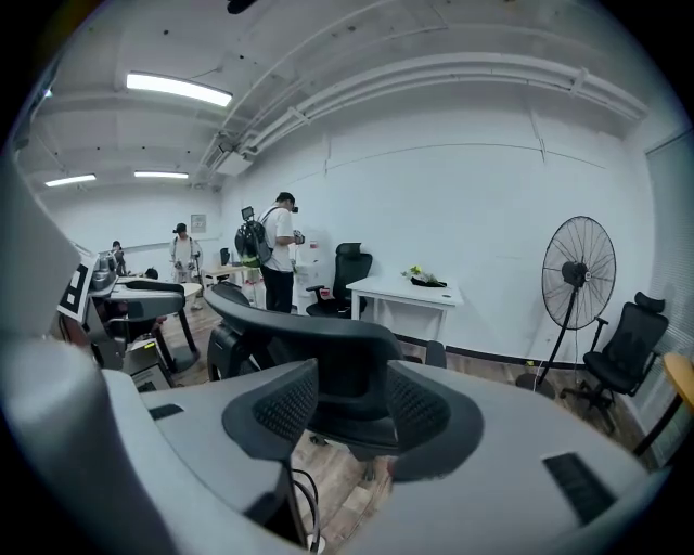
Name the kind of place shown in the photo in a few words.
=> An indoor office or workspace
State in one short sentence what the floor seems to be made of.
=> The floor seems to be made of wood or wood-look planks.
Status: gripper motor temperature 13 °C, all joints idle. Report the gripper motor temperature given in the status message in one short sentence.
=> The gripper motor temperature is 13 °C.
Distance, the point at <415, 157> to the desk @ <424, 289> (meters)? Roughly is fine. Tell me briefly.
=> 1.4 m
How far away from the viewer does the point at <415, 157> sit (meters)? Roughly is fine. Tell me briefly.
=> Close to 1.5 m.
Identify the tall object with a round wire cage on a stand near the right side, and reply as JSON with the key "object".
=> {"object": "standing fan"}
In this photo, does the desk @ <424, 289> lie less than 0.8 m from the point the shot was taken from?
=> no
